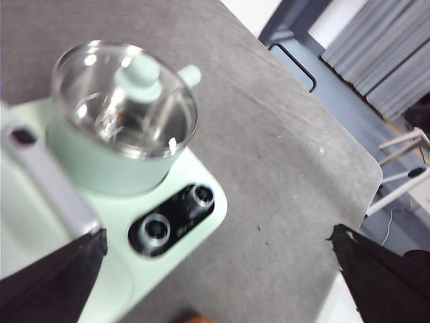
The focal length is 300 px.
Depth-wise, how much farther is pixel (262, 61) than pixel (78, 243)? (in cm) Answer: 75.0 centimeters.
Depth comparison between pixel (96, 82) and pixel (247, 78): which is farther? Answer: Pixel (247, 78).
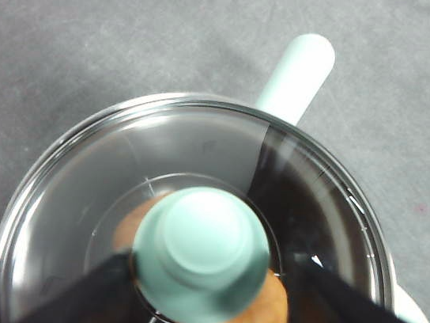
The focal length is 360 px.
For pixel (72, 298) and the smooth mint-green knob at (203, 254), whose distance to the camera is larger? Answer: The smooth mint-green knob at (203, 254).
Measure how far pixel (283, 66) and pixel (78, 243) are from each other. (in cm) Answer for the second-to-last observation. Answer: 89.2 centimeters.
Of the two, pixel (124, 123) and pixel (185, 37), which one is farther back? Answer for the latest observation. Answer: Pixel (185, 37).
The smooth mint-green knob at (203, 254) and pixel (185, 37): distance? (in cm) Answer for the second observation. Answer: 30.0 centimeters.
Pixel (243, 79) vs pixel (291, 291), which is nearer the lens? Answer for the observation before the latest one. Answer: Pixel (291, 291).
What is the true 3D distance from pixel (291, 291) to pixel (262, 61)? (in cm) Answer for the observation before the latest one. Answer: 61.4 centimeters.
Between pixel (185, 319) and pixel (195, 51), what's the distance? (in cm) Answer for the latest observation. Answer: 29.6 centimeters.
